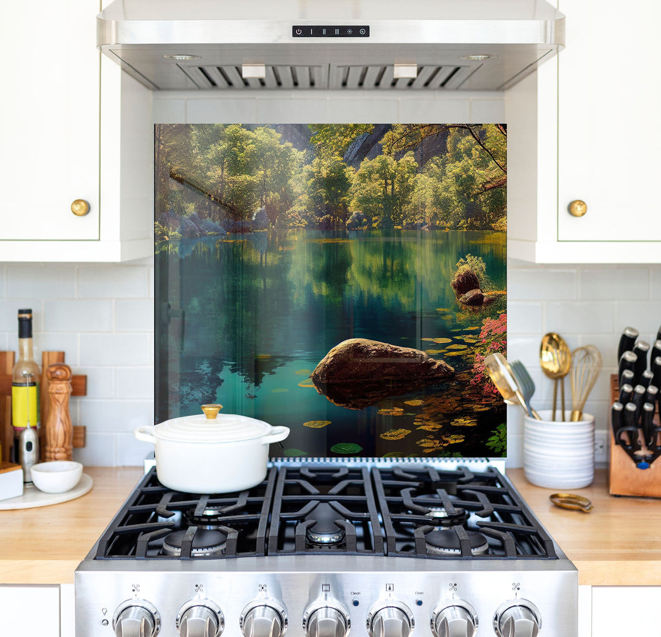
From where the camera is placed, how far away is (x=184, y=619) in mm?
1462

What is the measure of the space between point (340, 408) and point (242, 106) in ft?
3.11

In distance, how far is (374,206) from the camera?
217 centimetres

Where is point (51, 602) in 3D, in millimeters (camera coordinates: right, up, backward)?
(-578, -590, -1521)

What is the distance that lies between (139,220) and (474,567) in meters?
1.24

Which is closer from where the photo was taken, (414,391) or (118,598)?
(118,598)

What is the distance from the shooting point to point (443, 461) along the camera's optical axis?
2.16m

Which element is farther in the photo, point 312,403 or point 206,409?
point 312,403

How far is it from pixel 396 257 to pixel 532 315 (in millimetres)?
451

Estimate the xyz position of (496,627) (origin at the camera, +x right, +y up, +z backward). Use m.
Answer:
(0.34, -0.63, -1.48)

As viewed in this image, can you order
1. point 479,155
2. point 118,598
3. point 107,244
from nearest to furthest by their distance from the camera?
point 118,598 → point 107,244 → point 479,155

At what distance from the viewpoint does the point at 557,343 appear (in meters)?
2.18

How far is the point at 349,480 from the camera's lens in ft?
6.55

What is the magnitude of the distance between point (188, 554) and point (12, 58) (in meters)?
1.23

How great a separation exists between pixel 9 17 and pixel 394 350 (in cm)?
134

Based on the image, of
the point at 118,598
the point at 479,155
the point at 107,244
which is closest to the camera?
the point at 118,598

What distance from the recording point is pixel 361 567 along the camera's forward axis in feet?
4.92

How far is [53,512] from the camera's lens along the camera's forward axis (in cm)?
181

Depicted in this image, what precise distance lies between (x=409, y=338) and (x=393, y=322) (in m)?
0.07

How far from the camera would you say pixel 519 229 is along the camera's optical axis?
6.42 ft

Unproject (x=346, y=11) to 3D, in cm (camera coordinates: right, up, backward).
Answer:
(3, 67, -161)

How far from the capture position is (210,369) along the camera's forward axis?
2.21 m

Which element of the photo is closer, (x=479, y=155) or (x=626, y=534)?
(x=626, y=534)
